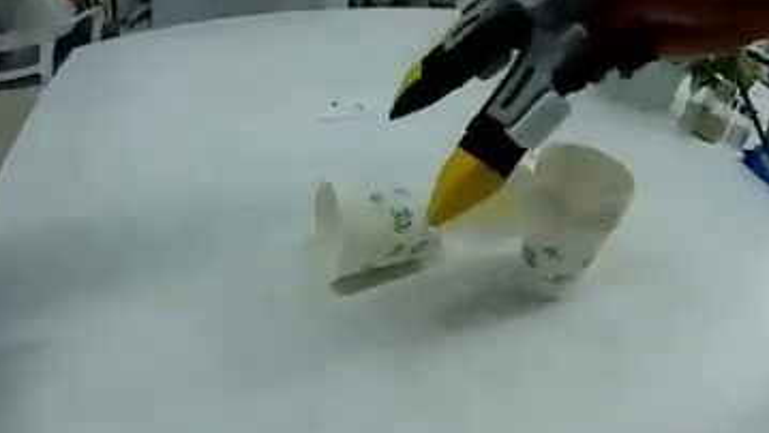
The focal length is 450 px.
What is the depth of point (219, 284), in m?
0.323
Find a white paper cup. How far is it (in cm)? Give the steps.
Pixel: (369, 230)
Edge pixels: (366, 192), (385, 267)
Span in the image = sqrt((385 - 366)^2 + (267 - 192)^2) = 77 px
True span ≈ 5.7 cm
Distance = focal length * true span / span in the image = 450 * 5.7 / 77 = 33.3 cm
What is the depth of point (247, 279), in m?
0.332
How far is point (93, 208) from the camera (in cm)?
35.8
